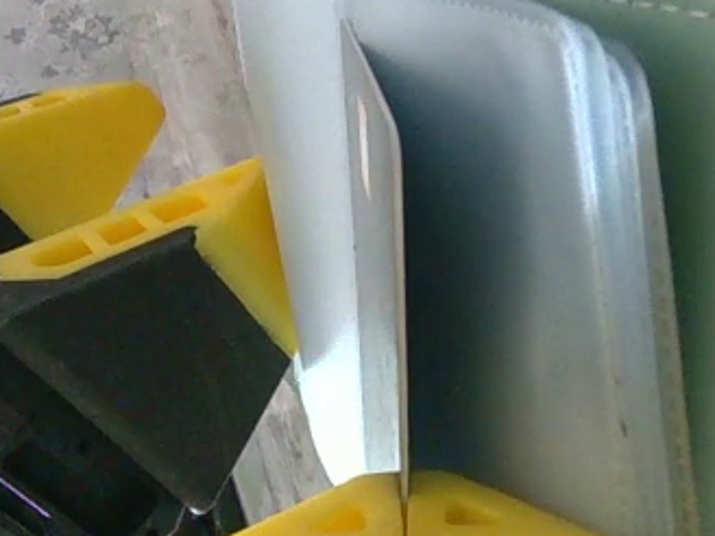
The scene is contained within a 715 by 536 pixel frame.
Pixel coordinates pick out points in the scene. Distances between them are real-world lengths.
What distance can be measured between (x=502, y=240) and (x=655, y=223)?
0.023 metres

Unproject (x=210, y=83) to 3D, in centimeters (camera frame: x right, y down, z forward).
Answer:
(-5.1, -6.4, 29.3)

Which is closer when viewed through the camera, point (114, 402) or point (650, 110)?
point (650, 110)

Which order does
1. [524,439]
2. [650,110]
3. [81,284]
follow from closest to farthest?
1. [650,110]
2. [524,439]
3. [81,284]

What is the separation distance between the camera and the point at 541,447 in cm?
9.0

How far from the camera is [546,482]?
0.090 metres

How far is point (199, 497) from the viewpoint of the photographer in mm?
170

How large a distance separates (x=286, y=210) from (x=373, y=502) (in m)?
0.084

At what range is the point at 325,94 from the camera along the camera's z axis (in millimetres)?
131

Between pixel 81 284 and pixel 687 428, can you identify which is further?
pixel 81 284

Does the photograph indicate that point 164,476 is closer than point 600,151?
No

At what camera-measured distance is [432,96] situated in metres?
0.097

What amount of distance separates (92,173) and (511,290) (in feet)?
0.661

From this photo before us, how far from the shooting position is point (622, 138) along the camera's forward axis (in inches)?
2.67

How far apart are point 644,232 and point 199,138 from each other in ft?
0.939

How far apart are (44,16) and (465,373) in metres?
0.606

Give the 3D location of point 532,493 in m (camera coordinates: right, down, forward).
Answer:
(0.019, 0.024, 0.093)

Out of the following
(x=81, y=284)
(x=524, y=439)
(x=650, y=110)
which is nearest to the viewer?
(x=650, y=110)

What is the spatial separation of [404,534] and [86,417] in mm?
94

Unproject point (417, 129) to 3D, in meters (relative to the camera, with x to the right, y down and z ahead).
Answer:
(0.007, -0.017, 0.102)

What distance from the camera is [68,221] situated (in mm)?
263

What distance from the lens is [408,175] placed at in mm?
107

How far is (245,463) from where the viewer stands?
0.357m
